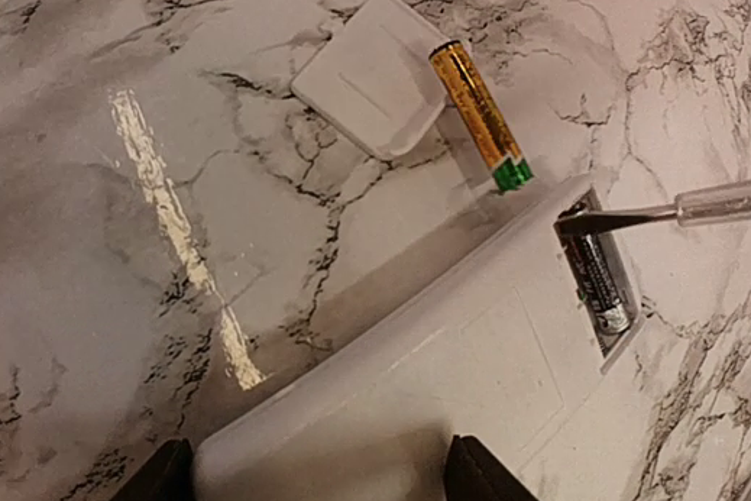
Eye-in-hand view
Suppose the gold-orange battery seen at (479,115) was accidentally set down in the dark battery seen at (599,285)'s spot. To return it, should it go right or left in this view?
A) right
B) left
B
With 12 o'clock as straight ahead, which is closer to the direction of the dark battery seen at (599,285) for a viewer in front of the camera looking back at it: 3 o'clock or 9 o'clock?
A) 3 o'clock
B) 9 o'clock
B
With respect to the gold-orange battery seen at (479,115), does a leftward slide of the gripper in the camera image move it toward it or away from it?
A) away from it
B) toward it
A
